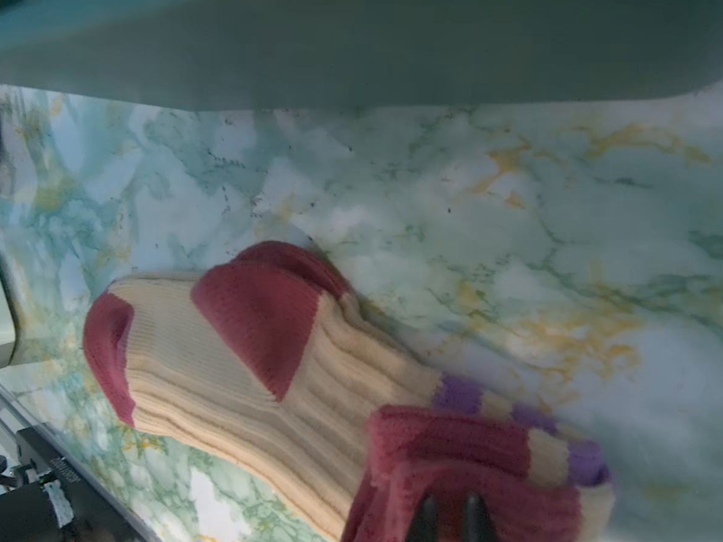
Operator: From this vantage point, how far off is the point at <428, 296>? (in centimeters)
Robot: approximately 12.6 centimeters
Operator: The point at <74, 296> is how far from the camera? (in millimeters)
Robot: approximately 333 millimeters
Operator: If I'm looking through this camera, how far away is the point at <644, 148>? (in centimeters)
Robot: approximately 8.2 centimeters
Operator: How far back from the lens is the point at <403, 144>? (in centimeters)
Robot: approximately 12.8 centimeters
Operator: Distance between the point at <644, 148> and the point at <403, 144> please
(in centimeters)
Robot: approximately 6.8 centimeters
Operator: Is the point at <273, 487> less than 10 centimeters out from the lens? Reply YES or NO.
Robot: NO
